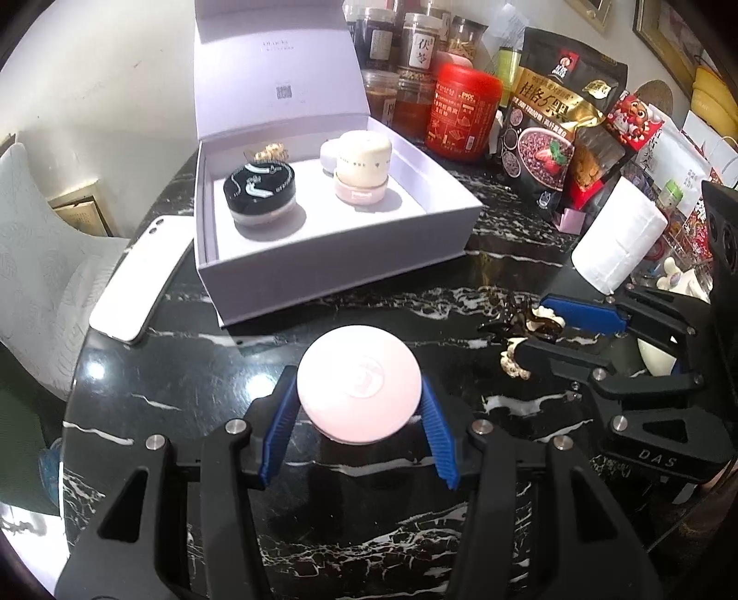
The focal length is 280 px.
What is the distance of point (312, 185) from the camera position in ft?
0.978

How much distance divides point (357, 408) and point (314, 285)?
0.378 ft

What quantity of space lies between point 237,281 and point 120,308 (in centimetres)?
12.8

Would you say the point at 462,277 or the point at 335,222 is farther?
the point at 335,222

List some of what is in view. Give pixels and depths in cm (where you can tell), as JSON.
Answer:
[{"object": "open lilac gift box", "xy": [351, 258], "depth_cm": 19.5}, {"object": "paper towel roll", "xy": [618, 235]}, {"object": "black marble table", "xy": [185, 369], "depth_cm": 16.5}, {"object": "cream-capped jar", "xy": [362, 159], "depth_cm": 24.0}, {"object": "black-lidded jar", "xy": [259, 184], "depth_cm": 22.3}, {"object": "small gold clip", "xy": [270, 151], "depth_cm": 27.0}]

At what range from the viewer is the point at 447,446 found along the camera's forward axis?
7.3cm

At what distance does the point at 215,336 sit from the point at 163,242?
0.411 feet

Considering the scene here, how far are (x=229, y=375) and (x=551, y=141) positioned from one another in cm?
44.1

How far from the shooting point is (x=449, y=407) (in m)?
0.088

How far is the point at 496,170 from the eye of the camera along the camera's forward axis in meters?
0.399

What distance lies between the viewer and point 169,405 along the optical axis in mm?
148

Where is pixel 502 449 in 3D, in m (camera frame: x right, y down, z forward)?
(0.041, 0.044, 0.064)

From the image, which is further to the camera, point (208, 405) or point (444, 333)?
point (444, 333)

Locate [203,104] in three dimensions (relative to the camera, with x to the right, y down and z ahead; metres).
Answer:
(-0.187, -0.229, 0.243)

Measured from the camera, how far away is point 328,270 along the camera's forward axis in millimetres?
194

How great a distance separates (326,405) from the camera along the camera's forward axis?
0.327 feet

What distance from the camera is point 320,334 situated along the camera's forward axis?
0.636 feet
